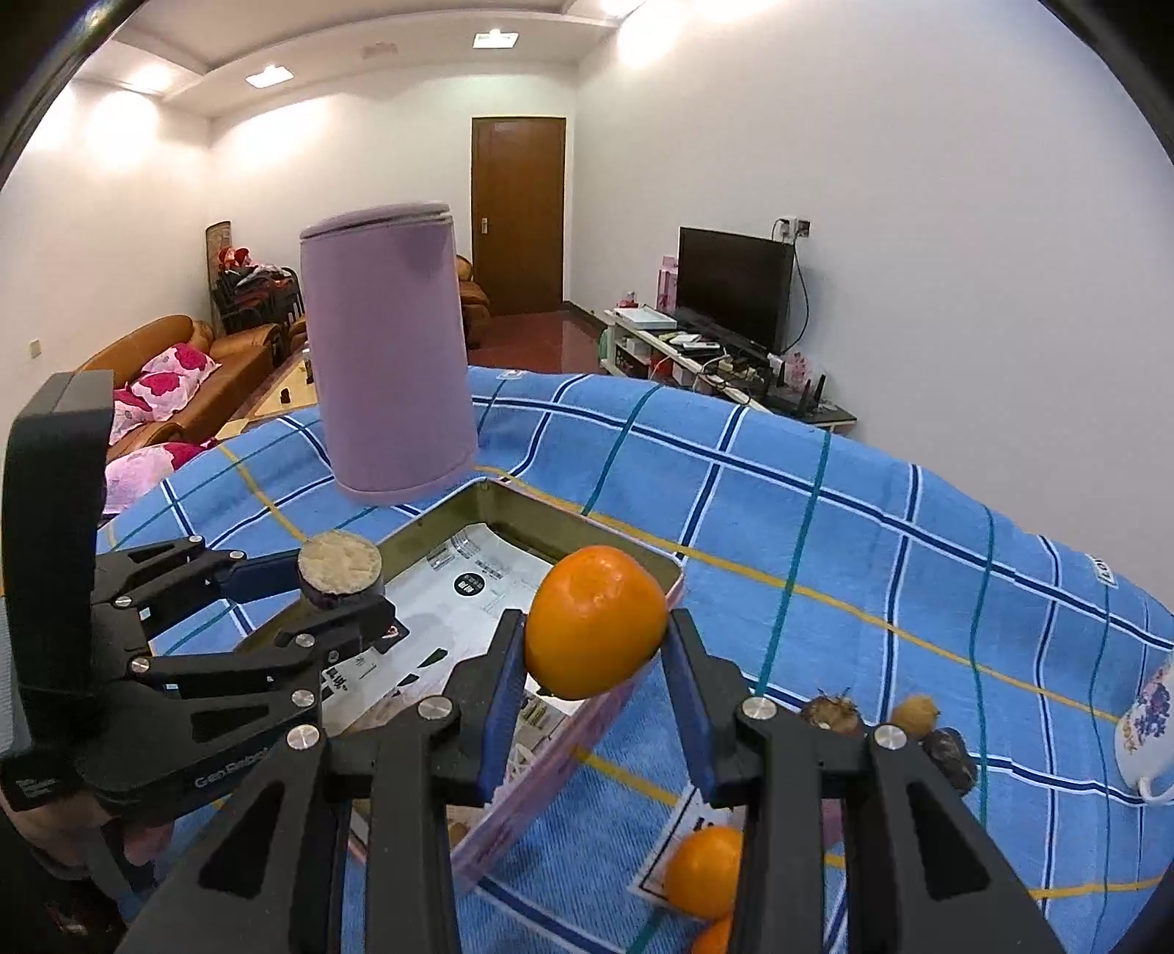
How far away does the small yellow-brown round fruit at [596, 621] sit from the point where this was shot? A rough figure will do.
10 centimetres
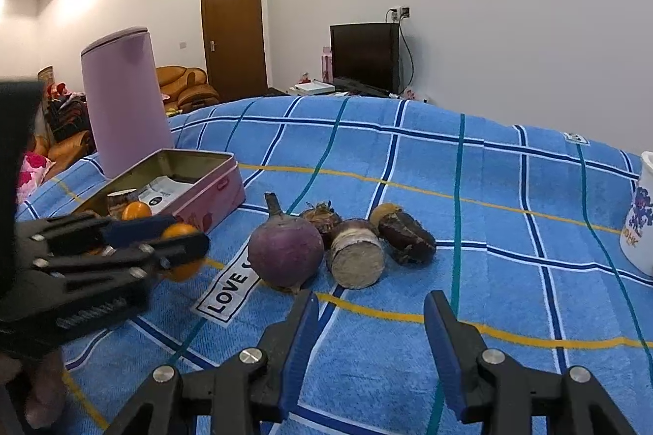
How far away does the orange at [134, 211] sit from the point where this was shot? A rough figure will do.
22 centimetres
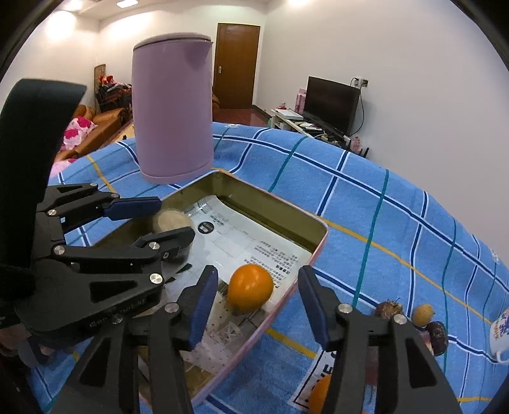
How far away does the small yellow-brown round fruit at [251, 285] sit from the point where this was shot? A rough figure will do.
13 centimetres
